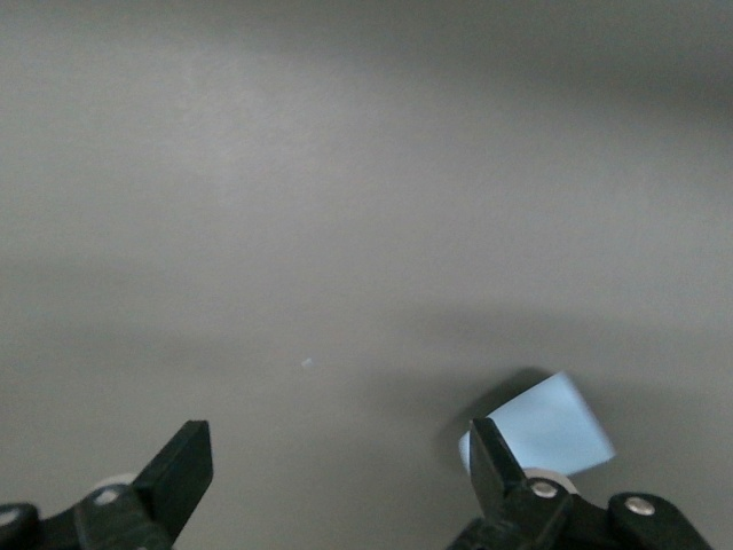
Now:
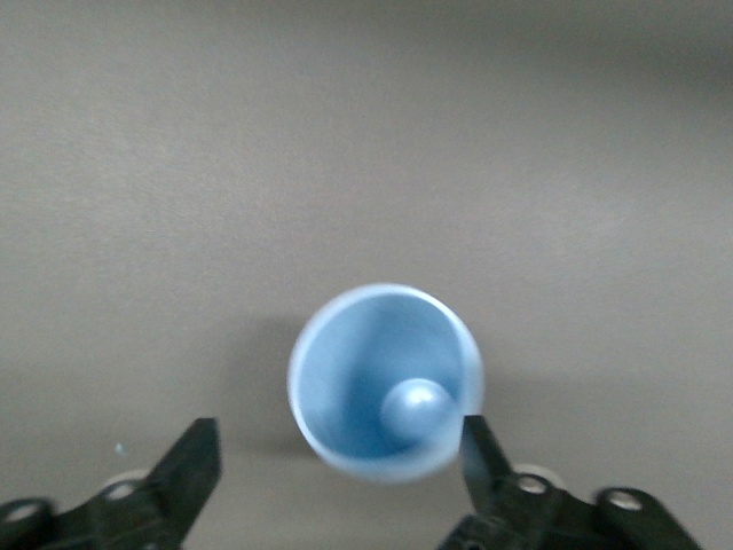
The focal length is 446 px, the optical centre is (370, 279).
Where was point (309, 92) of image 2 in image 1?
[443, 138]
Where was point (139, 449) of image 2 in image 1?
[316, 370]
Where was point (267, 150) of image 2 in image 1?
[409, 180]
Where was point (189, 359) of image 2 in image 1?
[350, 318]
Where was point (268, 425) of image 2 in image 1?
[397, 365]
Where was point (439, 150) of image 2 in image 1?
[535, 184]
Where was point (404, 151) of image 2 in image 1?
[509, 184]
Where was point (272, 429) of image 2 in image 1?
[399, 367]
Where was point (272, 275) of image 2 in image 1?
[406, 268]
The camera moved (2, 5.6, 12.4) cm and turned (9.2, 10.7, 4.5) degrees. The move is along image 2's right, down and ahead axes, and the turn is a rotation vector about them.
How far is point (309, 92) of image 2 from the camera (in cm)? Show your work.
In image 1: (443, 138)
Lens distortion: small
With the camera's turn undone = (443, 138) rotated by (-9.2, -10.7, -4.5) degrees = (350, 213)
Disparity in y = 213 − 92 = 121 px
Pixels from centre = 213 − 279 = -66 px
Depth = (focal length × move down − pixels from centre × move ahead) ÷ disparity = (446 × 5.6 − (-66) × 12.4) ÷ 121 = (2497.6 − (-818.4)) ÷ 121 = 3316 ÷ 121 = 27.4 cm
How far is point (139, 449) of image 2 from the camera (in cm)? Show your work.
In image 1: (316, 370)
Lens distortion: small
With the camera's turn undone = (316, 370) rotated by (-9.2, -10.7, -4.5) degrees = (235, 461)
Disparity in x = 235 − 139 = 96 px
Pixels from centre = 235 − 370 = -135 px
Depth = (focal length × move right − pixels from centre × move ahead) ÷ disparity = (446 × 2 − (-135) × 12.4) ÷ 96 = (892 − (-1674)) ÷ 96 = 2566 ÷ 96 = 26.7 cm
